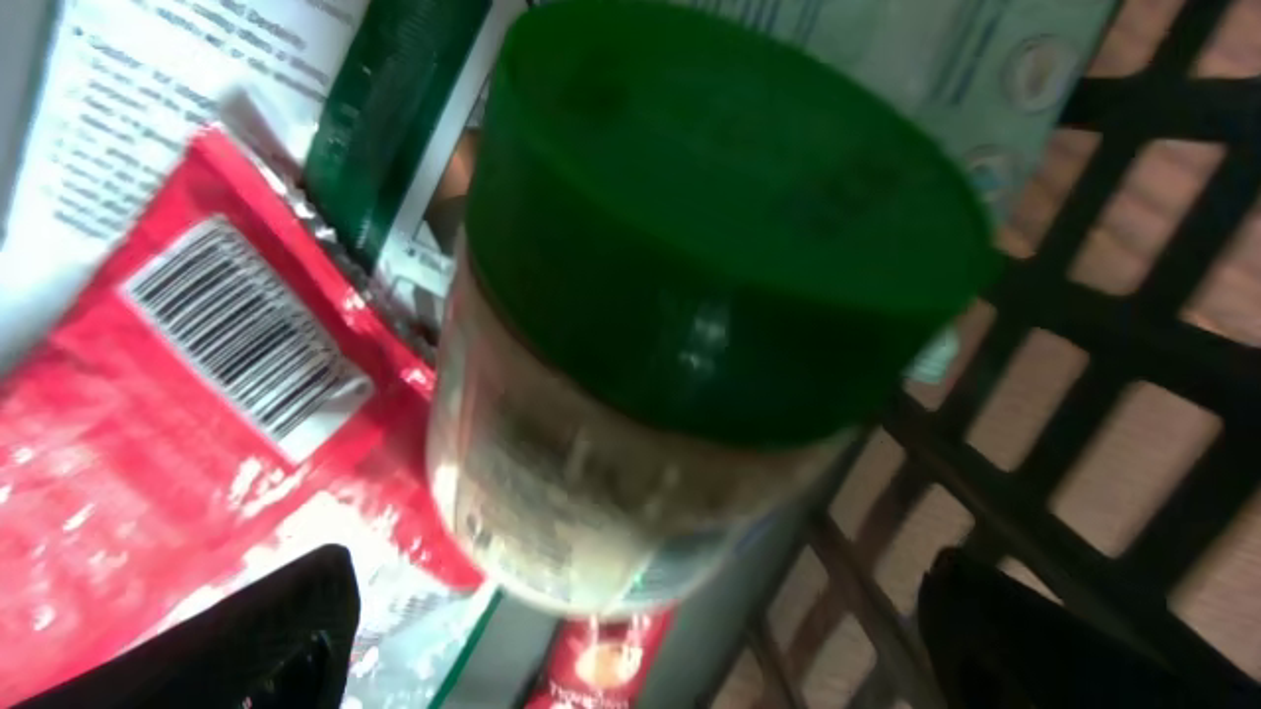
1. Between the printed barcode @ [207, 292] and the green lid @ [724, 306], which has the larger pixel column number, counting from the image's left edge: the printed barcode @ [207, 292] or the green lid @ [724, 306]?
The green lid
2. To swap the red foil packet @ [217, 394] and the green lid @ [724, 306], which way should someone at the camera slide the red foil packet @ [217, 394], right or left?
Right
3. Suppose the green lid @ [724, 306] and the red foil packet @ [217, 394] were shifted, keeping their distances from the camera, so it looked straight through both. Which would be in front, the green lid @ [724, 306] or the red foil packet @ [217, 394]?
The green lid
